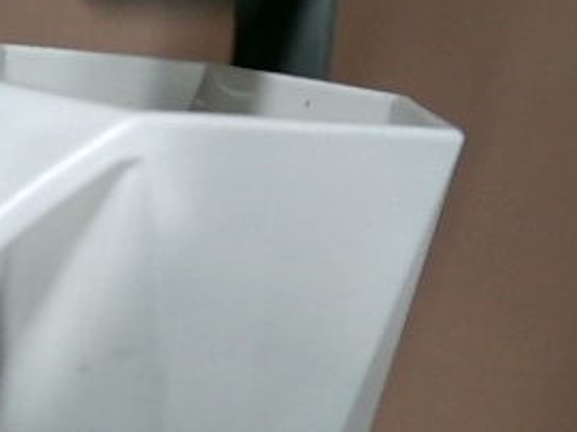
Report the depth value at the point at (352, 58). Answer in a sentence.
The distance from the camera to the point at (352, 58) is 22.2 inches.
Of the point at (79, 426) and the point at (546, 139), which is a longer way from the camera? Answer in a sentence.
As for the point at (79, 426) and the point at (546, 139), the farther away is the point at (546, 139).
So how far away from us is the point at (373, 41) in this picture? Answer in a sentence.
In this image, the depth of the point at (373, 41) is roughly 22.3 inches.
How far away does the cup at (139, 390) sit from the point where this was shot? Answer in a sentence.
The distance between the lens and the cup at (139, 390) is 4.1 inches.
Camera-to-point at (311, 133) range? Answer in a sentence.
The picture puts the point at (311, 133) at a depth of 3.9 inches.
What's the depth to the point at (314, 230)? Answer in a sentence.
The point at (314, 230) appears at a camera distance of 4.1 inches.
